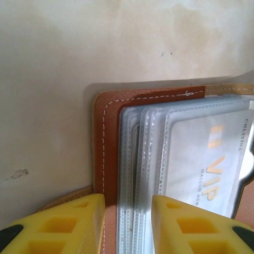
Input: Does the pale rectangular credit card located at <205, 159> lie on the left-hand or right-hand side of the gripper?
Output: Right.
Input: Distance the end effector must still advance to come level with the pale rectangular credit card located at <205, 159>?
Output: 0.015 m.
